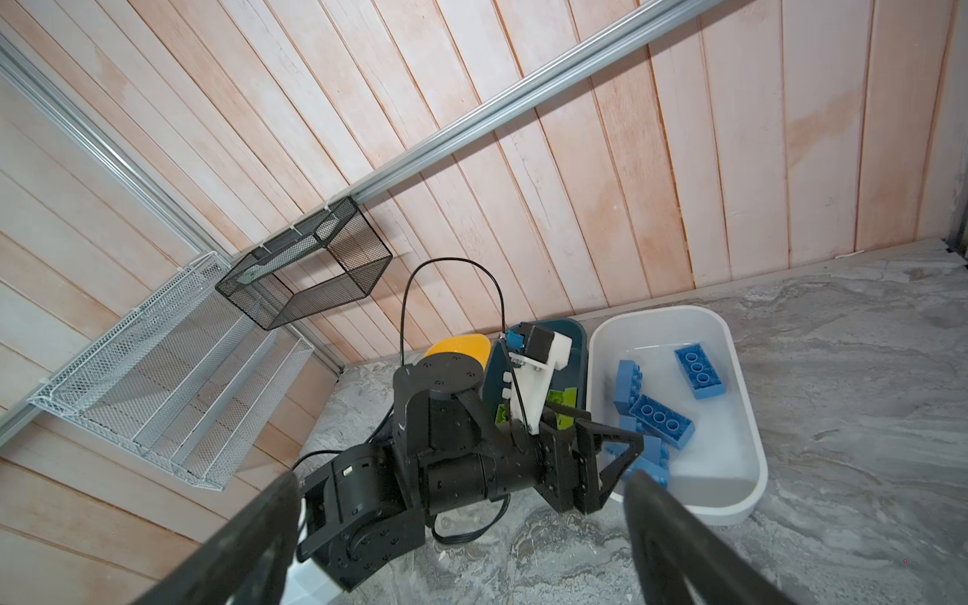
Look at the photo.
Operator check: the white tub at (717,471) left or right of TCP?
Answer:
Right.
If the hand keeps moving straight where it points, how far until the fingertips are level with the skewed blue lego at (670,425), in centimetres?
Answer:
25.1 cm.
sideways move needed to align with the skewed blue lego at (670,425), in centimetres?
Answer:
25.6 cm to the right.
What forward distance along the tool axis separates the fingertips from the white tub at (717,471), in centimetres?
Answer:
19.9 cm.
